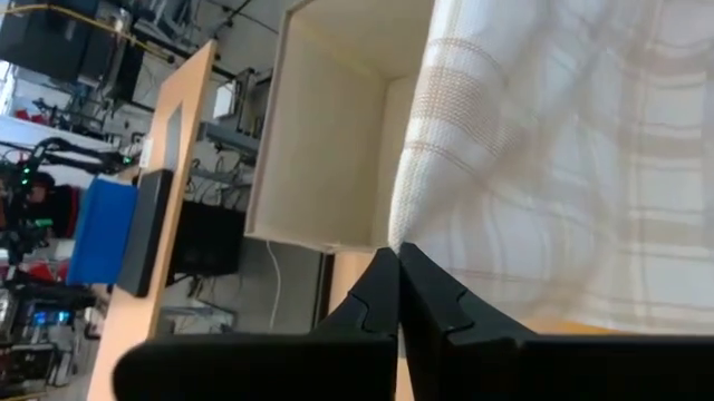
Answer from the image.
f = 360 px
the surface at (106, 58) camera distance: 6.7 feet
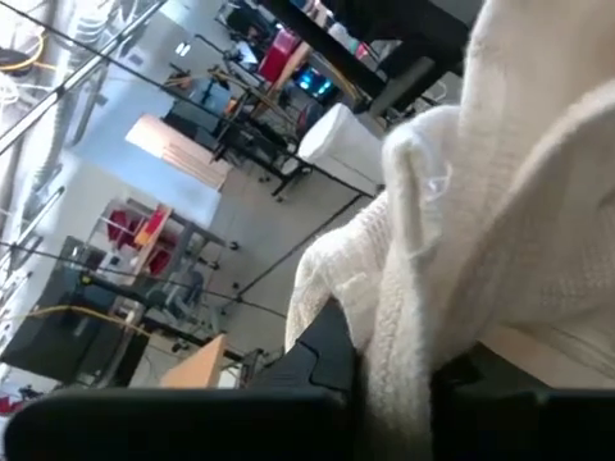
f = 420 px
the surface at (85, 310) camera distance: 7.6 feet
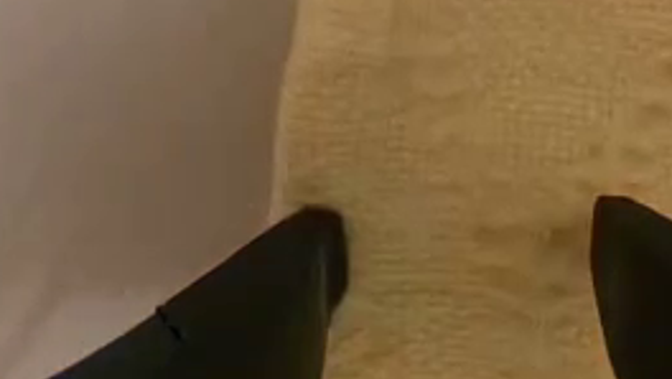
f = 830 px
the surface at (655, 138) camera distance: 0.4 feet
